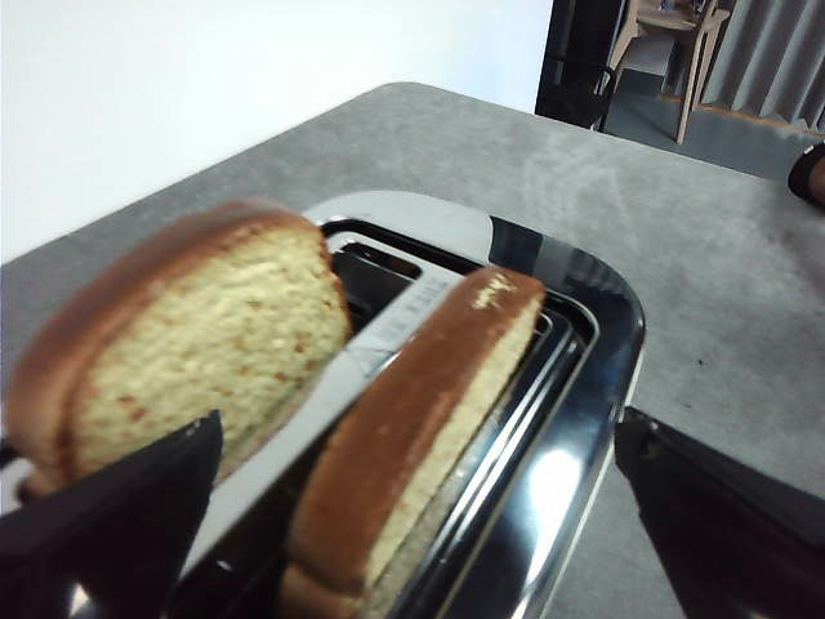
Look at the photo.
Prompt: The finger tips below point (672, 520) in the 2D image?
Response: No.

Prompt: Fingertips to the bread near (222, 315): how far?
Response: It's 0.071 m.

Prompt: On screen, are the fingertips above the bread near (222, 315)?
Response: No.

